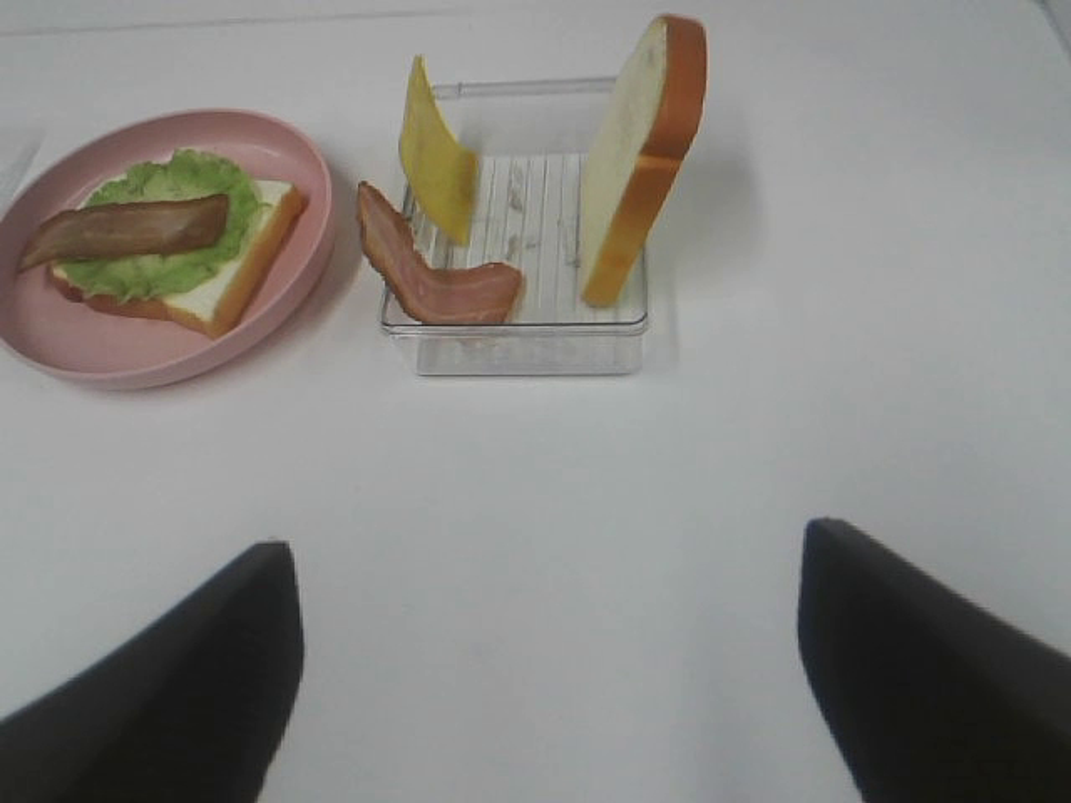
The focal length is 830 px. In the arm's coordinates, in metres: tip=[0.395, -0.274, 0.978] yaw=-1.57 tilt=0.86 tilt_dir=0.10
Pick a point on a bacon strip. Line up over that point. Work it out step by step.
Bacon strip: pixel (154, 226)
Spot straight below the gripper: (591, 735)
Error right in the picture ≈ -0.241 m
Error up in the picture ≈ 0.275 m
Picture right, in the arm's axes = (cos(yaw), sin(yaw)) = (cos(-1.57), sin(-1.57)) = (0.001, -1.000)
Picture up, in the arm's axes = (-sin(yaw), cos(yaw)) = (1.000, 0.001)
Move = error right * picture right + error up * picture up = -0.241 * (0.001, -1.000) + 0.275 * (1.000, 0.001) = (0.275, 0.241) m
New position = tip + move = (0.395, -0.274) + (0.275, 0.241) = (0.670, -0.033) m
Distance to move = sqrt(0.275^2 + 0.241^2) = 0.366 m
Lined up to begin with (within 0.02 m)? 0.366 >= 0.02, so no
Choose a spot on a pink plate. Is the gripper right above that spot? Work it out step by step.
Pink plate: pixel (87, 347)
Spot straight below the gripper: (591, 735)
Error right in the picture ≈ -0.273 m
Error up in the picture ≈ 0.206 m
Picture right, in the arm's axes = (cos(yaw), sin(yaw)) = (cos(-1.57), sin(-1.57)) = (0.001, -1.000)
Picture up, in the arm's axes = (-sin(yaw), cos(yaw)) = (1.000, 0.001)
Move = error right * picture right + error up * picture up = -0.273 * (0.001, -1.000) + 0.206 * (1.000, 0.001) = (0.206, 0.273) m
New position = tip + move = (0.395, -0.274) + (0.206, 0.273) = (0.601, -0.001) m
Distance to move = sqrt(0.206^2 + 0.273^2) = 0.342 m
Lined up (within 0.02 m)? 0.342 >= 0.02, so no
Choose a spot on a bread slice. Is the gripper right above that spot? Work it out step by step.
Bread slice: pixel (648, 126)
Spot straight below the gripper: (591, 735)
Error right in the picture ≈ 0.038 m
Error up in the picture ≈ 0.243 m
Picture right, in the arm's axes = (cos(yaw), sin(yaw)) = (cos(-1.57), sin(-1.57)) = (0.001, -1.000)
Picture up, in the arm's axes = (-sin(yaw), cos(yaw)) = (1.000, 0.001)
Move = error right * picture right + error up * picture up = 0.038 * (0.001, -1.000) + 0.243 * (1.000, 0.001) = (0.243, -0.038) m
New position = tip + move = (0.395, -0.274) + (0.243, -0.038) = (0.638, -0.312) m
Distance to move = sqrt(0.243^2 + (-0.038)^2) = 0.246 m
Lined up (within 0.02 m)? 0.246 >= 0.02, so no
